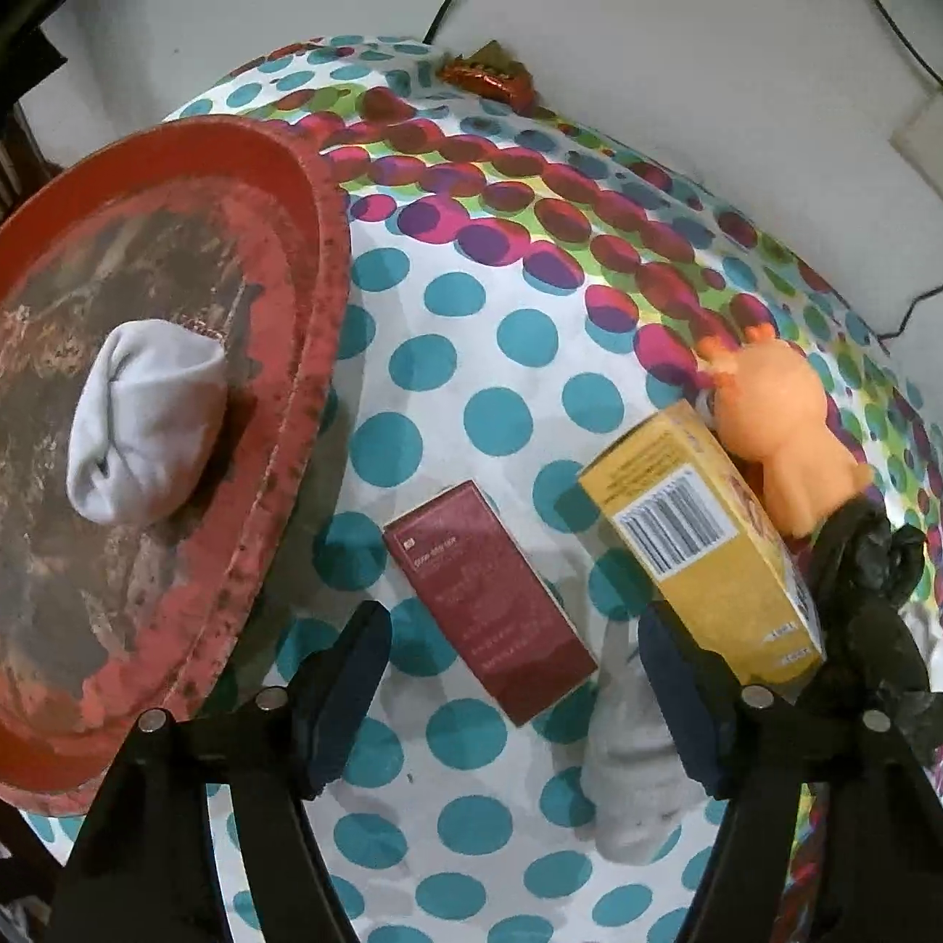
Quick check: is the dark red box at (485, 597) less than 5 cm wide? Answer yes or no.
yes
In the camera view, which way is the white sock ball from the dark red box at (485, 597): left or right?
left
Direction check: does moving the white sock ball to the orange toy mean going left or right in the image?
right
So in this shot, is the white sock ball right or left of the white rolled sock?
left
Against the white sock ball, is the dark red box at (485, 597) down or up in the picture?
down
From the camera's view, to reach the dark red box at (485, 597), which way must the yellow box at (706, 550) travel horizontally?
left
To bring the white rolled sock over to the dark red box at (485, 597), does the robot need to move it down or up in the image?
up
